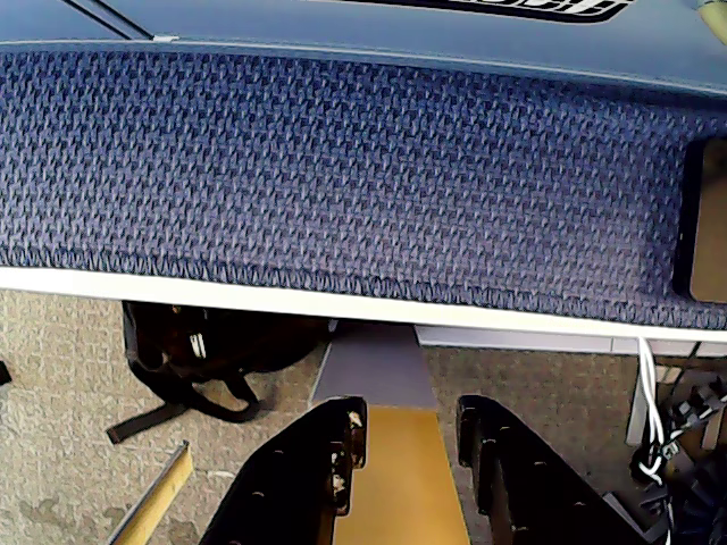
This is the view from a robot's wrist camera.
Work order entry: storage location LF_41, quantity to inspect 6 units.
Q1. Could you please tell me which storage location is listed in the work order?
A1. LF_41

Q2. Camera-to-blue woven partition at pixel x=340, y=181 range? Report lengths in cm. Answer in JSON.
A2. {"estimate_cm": 27.9}

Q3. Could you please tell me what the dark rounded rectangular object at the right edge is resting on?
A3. It is resting on the blue woven material.

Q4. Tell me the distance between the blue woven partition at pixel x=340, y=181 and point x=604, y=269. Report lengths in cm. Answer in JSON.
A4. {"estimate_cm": 10.7}

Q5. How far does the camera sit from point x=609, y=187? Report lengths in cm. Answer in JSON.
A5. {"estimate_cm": 28.0}

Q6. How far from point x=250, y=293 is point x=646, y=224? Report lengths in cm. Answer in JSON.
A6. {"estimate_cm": 15.5}

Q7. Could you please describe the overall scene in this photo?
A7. The camera looks past two dark gripper fingers towards a surface with a white edge, covered by a blue woven material. Below it, a dark bag with straps lies on a textured floor, and there are white and dark cables at the lower right. A dark, rounded rectangular object is partly visible at the right edge.

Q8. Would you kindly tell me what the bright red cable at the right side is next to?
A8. The cable at the right side is white, not red, and it hangs near some dark cables and other items.

